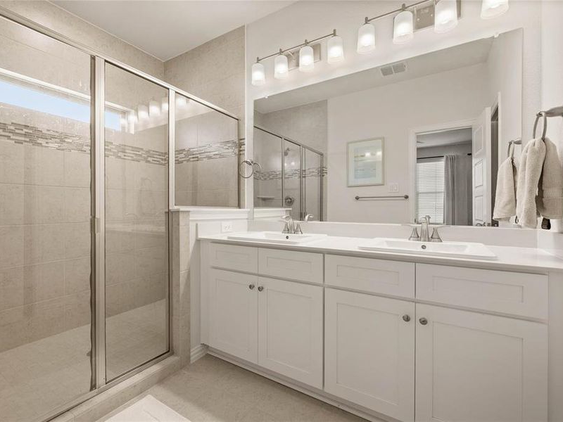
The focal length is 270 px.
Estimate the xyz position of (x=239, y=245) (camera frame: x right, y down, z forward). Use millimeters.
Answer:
(-281, 230, 1790)

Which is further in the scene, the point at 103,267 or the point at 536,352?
the point at 103,267

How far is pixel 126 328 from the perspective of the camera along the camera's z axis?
5.52 feet

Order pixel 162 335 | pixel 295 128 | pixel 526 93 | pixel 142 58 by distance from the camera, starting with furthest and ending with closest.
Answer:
pixel 142 58, pixel 295 128, pixel 162 335, pixel 526 93

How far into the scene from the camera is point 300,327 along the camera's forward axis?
61.2 inches

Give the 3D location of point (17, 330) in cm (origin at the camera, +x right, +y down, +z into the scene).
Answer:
(-151, 68, 149)

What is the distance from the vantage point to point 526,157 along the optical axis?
123cm

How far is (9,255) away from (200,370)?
52.5 inches

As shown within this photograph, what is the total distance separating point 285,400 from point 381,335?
708mm

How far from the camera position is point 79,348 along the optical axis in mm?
1501

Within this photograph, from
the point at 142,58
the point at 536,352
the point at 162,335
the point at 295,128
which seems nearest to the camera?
the point at 536,352

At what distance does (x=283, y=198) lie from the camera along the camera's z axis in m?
2.34

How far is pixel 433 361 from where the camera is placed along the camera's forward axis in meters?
1.22

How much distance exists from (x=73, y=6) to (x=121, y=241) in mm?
2069

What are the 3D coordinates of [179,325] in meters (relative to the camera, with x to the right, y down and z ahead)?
(-0.72, 0.80, 1.88)

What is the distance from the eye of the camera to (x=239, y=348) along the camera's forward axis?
1789 mm

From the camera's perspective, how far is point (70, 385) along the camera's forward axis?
1.42 metres

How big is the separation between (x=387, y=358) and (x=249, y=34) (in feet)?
8.95

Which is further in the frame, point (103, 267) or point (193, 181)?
point (193, 181)

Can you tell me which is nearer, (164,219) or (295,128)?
(164,219)

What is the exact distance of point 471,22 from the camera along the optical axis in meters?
1.65

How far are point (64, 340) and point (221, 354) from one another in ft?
3.18

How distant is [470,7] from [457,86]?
1.49ft
